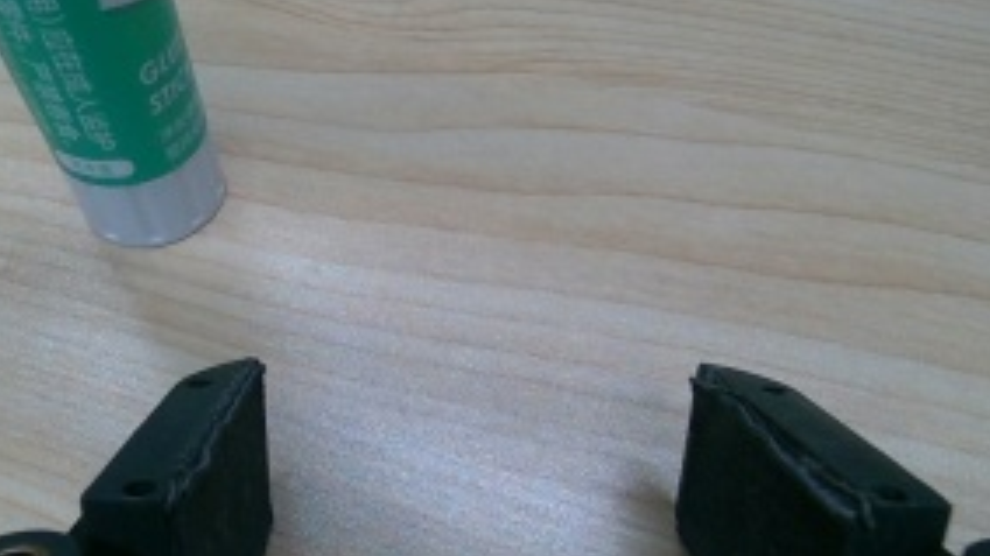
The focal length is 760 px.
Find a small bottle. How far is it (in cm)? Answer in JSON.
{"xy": [85, 29], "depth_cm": 9.5}
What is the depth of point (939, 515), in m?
0.062
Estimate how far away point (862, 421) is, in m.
0.114
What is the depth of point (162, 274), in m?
0.127
